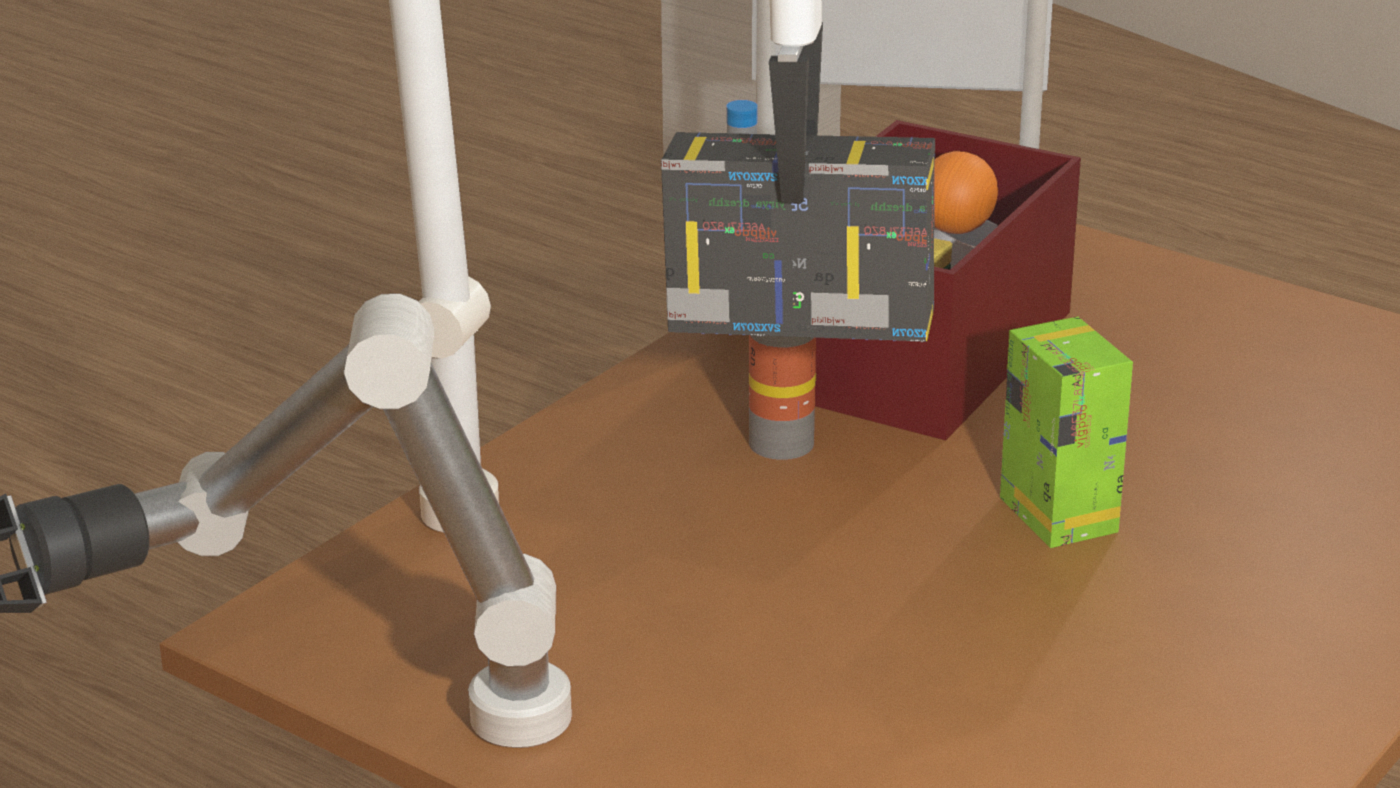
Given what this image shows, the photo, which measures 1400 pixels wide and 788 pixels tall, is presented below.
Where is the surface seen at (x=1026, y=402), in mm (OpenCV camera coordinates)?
(278, 7, 2176)

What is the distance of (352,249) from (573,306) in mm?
459

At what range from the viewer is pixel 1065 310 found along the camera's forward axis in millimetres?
2566

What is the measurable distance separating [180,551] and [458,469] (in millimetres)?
1860

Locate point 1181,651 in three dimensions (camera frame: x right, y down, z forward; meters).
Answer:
(0.387, 0.207, 2.048)

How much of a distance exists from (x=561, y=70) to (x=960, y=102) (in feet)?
2.697

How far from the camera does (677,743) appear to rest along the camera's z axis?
194.4 centimetres

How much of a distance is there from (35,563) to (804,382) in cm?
70.9

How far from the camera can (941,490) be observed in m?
2.273

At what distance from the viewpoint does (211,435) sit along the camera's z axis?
153.49 inches

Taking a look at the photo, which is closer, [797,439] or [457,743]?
[457,743]

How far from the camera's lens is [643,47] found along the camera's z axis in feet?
17.524

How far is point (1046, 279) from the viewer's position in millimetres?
2493

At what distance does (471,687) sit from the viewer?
6.407 ft

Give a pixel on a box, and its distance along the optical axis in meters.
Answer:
(805,249), 1.960 meters

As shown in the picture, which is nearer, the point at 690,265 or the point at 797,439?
the point at 690,265

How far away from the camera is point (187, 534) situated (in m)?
2.014
